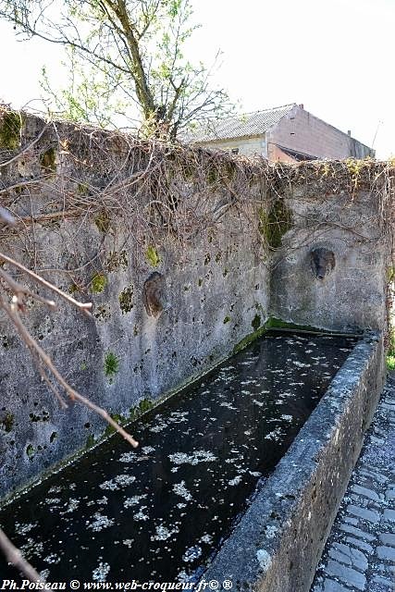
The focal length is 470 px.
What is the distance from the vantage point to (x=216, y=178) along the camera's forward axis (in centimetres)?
489

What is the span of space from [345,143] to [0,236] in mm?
30352

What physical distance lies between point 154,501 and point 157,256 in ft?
6.61

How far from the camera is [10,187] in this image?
2.56 meters

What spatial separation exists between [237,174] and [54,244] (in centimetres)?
303

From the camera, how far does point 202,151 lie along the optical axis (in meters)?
4.57

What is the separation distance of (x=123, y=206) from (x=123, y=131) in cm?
56

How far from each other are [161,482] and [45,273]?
1439mm

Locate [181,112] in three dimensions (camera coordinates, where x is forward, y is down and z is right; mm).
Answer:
(10703, -4176, -358)

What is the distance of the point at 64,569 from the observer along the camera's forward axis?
2076 millimetres

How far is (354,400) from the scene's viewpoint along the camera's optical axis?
4.15m

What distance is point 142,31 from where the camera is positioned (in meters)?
10.4

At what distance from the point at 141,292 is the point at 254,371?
168 centimetres

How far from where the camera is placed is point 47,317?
9.43 ft

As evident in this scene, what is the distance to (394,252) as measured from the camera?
651 centimetres

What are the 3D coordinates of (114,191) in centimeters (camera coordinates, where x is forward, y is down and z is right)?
(333, -74, -59)

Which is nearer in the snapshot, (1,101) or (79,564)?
(79,564)

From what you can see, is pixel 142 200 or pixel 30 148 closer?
pixel 30 148

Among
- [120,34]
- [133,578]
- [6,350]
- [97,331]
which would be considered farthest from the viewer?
[120,34]

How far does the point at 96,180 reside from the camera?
3.22 meters

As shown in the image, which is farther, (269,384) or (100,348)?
(269,384)

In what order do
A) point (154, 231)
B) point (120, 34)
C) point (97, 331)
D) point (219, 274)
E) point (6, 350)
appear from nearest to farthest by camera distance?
point (6, 350) → point (97, 331) → point (154, 231) → point (219, 274) → point (120, 34)

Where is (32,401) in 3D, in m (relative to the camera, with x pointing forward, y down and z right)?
(2.77, 0.62, -0.97)
